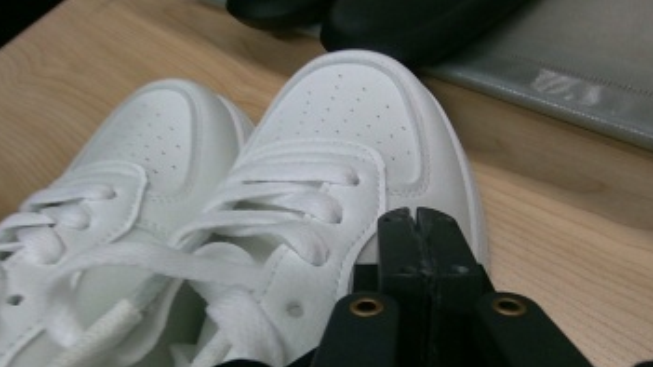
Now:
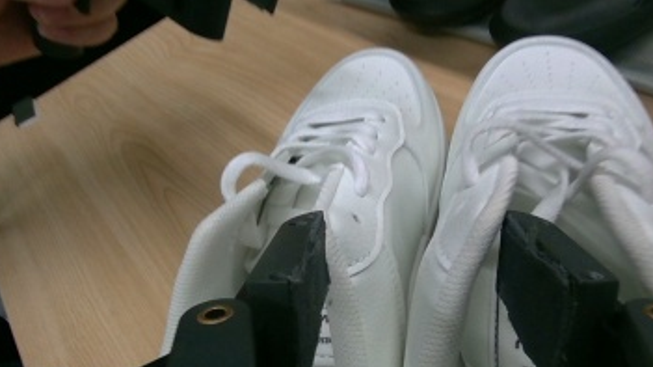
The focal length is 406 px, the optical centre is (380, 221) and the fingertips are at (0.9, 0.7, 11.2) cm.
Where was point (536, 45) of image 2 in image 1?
[333, 64]
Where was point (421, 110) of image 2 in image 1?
[190, 165]
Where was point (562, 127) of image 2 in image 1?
[280, 206]
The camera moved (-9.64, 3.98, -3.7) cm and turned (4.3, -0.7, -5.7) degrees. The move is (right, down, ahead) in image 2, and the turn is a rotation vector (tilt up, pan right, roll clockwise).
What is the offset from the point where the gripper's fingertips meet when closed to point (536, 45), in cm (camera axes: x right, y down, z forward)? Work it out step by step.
Same point in image 1: (333, 64)
Lens distortion: small
With the camera's turn undone = (333, 64) rotated by (-4.3, 0.7, 5.7) degrees = (353, 95)
Disparity in x = 353 - 536 = -183 px
Pixels from centre = 353 - 380 = -27 px
Depth = (focal length × move right - pixels from centre × move ahead) / disparity = (406 × (-9.64) - (-27) × (-3.7)) / (-183) = (-3913.84 - 99.9) / (-183) = -4013.74 / (-183) = 21.9 cm
Right of the camera = (x - centre x) × depth / focal length = (536 - 380) × 21.9 / 406 = 8.4 cm
Down from the camera = (y - centre y) × depth / focal length = (45 - 221) × 21.9 / 406 = -9.5 cm
Offset = (right, down, depth) - fingertips = (8.4, -9.5, 21.9) - (0.9, 0.7, 11.2) = (7.5, -10.2, 10.7) cm
Is that point where the fingertips would close? no
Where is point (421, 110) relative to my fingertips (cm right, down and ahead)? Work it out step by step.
Same point in image 1: (190, 165)
Lens distortion: small
With the camera's turn undone = (190, 165) rotated by (-4.3, 0.7, 5.7) degrees = (203, 178)
Disparity in x = 203 - 421 = -218 px
Pixels from centre = 203 - 380 = -177 px
Depth = (focal length × move right - pixels from centre × move ahead) / disparity = (406 × (-9.64) - (-177) × (-3.7)) / (-218) = (-3913.84 - 654.9) / (-218) = -4568.74 / (-218) = 21.0 cm
Right of the camera = (x - centre x) × depth / focal length = (421 - 380) × 21.0 / 406 = 2.1 cm
Down from the camera = (y - centre y) × depth / focal length = (110 - 221) × 21.0 / 406 = -5.7 cm
Offset = (right, down, depth) - fingertips = (2.1, -5.7, 21.0) - (0.9, 0.7, 11.2) = (1.2, -6.4, 9.8) cm
Is that point where the fingertips would close? no
